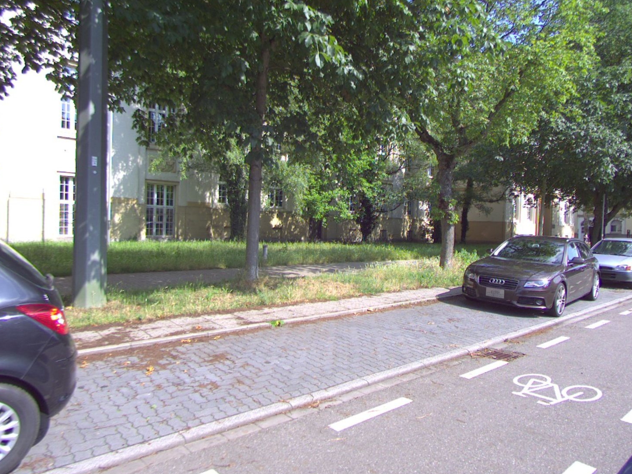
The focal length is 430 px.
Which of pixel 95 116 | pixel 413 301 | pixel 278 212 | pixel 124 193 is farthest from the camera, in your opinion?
pixel 278 212

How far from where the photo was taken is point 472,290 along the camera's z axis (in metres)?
8.52

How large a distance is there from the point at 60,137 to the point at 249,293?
18.4 m

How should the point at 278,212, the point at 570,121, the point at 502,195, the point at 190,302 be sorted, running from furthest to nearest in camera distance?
the point at 502,195 → the point at 278,212 → the point at 570,121 → the point at 190,302

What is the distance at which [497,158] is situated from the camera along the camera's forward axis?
63.9ft

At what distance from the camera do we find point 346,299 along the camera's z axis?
8.37 m

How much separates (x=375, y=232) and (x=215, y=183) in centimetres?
1622

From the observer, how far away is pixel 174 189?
25513 mm

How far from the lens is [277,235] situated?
105 ft

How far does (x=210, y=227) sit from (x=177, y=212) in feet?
7.19

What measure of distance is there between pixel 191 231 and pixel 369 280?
58.9 ft

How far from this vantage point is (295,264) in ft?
45.8

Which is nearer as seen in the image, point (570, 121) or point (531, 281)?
point (531, 281)

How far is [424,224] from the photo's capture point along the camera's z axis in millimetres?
40785

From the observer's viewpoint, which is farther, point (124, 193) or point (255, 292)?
point (124, 193)

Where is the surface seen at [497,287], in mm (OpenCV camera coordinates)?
(3422, 914, 8289)

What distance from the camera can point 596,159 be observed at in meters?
15.4

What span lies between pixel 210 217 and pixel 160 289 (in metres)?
19.0

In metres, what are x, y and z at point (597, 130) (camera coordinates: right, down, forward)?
(9.62, -3.49, 15.10)

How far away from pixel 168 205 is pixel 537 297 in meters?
21.7

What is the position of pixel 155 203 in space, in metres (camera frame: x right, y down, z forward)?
(-10.53, -2.07, 28.09)

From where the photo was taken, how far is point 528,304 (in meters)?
7.97
